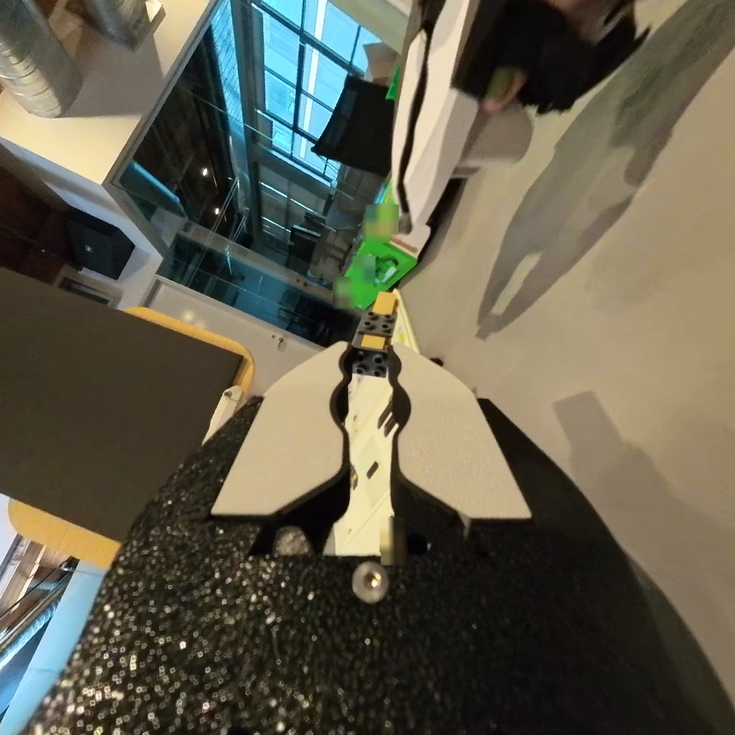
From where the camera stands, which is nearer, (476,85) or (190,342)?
(476,85)

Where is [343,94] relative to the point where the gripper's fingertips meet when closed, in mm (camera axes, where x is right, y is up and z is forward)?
(-102, 1131, 1145)

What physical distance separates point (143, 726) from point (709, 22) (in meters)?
0.298

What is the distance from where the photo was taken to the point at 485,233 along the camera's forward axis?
0.908ft

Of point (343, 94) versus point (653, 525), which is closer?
point (653, 525)

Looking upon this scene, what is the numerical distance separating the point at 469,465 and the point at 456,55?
15.8cm

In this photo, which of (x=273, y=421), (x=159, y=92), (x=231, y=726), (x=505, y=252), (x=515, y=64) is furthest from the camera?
(x=159, y=92)

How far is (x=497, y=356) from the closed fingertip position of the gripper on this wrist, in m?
0.094

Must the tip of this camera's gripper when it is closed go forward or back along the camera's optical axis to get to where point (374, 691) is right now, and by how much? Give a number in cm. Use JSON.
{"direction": "back", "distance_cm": 10.5}

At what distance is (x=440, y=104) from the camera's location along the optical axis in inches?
5.29

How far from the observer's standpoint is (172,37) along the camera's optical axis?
7.953 ft

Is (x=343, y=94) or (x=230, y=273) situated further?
(x=230, y=273)

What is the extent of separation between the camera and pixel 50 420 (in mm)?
433

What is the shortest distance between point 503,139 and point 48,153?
3.307m

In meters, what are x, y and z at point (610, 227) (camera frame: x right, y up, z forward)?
(0.119, 0.068, 0.151)

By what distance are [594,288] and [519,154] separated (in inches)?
3.08

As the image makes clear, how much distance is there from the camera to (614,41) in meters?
0.155

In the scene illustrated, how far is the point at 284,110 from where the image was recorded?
4754 millimetres

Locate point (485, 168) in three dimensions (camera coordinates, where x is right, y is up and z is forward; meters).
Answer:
(0.129, 0.218, 0.337)

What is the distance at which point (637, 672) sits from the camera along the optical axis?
0.044 m

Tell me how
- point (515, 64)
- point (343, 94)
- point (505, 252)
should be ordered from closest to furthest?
point (515, 64) < point (505, 252) < point (343, 94)

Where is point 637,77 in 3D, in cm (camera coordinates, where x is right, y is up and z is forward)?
(15.3, 16.4, 17.4)

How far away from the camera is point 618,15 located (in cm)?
15.4

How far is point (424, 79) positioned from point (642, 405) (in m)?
0.182

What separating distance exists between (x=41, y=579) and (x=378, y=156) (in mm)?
5047

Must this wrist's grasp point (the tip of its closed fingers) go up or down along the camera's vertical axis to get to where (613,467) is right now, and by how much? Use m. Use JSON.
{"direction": "down", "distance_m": 0.044}

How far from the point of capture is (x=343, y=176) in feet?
13.154
